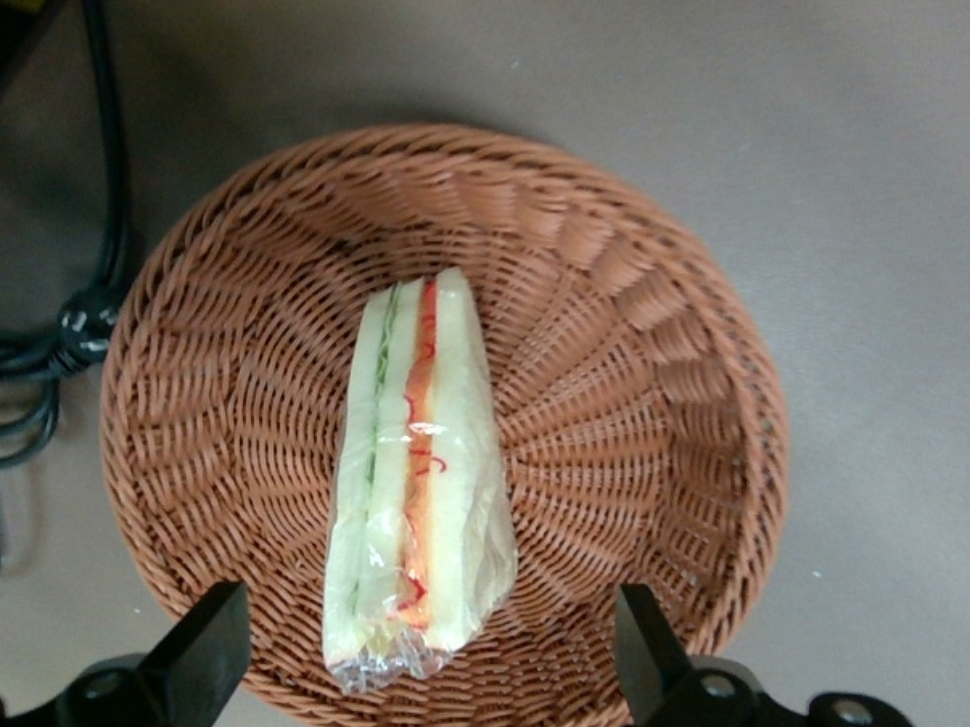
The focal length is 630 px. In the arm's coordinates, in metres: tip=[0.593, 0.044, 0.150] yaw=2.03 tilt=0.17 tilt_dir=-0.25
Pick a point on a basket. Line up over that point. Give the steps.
Basket: at (642, 418)
Spot straight below the gripper: (464, 497)
Error right in the picture ≈ 0.072 m
Error up in the picture ≈ 0.003 m
Picture right, in the arm's axes = (cos(yaw), sin(yaw)) = (cos(2.03), sin(2.03)) = (-0.443, 0.896)
Picture up, in the arm's axes = (-sin(yaw), cos(yaw)) = (-0.896, -0.443)
Move = error right × picture right + error up × picture up = 0.072 × (-0.443, 0.896) + 0.003 × (-0.896, -0.443) = (-0.035, 0.063) m
Target = tip + move = (0.593, 0.044) + (-0.035, 0.063) = (0.558, 0.107) m
Length of the move = √((-0.035)² + 0.063²) = 0.072 m
Already lined up (within 0.02 m)? 0.072 ≥ 0.02, so no
